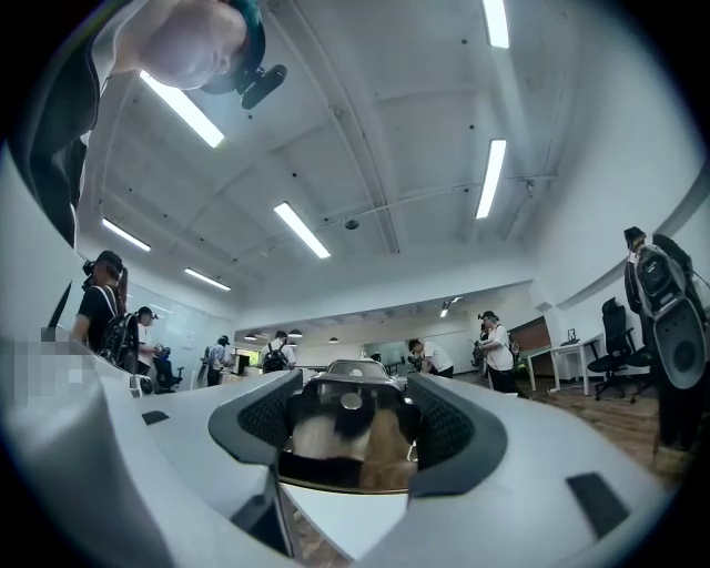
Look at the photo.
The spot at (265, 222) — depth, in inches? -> 119.0
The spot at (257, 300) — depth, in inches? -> 186.4
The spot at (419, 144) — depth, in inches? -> 67.5
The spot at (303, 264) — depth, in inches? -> 173.5
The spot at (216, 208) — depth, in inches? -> 98.2
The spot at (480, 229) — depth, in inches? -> 112.5
